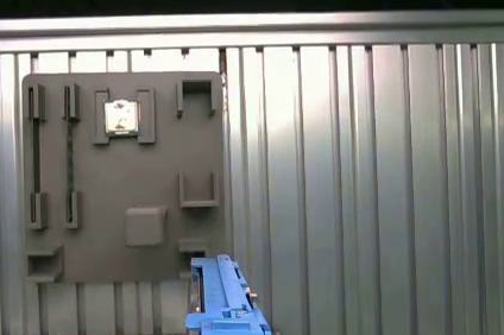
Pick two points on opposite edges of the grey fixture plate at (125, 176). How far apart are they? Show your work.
Real span ≈ 21.6 cm
Edges: (122, 73), (125, 282)
Span in pixels = √((125 − 122)² + (282 − 73)²) = 209 px
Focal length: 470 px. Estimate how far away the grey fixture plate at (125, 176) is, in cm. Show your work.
Depth = focal length × real span ÷ span in pixels = 470 × 21.6 ÷ 209 = 48.6 cm
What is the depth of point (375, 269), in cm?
50.3
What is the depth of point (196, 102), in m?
0.489
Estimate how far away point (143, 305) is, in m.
0.493
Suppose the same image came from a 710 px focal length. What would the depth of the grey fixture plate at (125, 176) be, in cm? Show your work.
Depth = focal length × real span ÷ span in pixels = 710 × 21.6 ÷ 209 = 73.4 cm
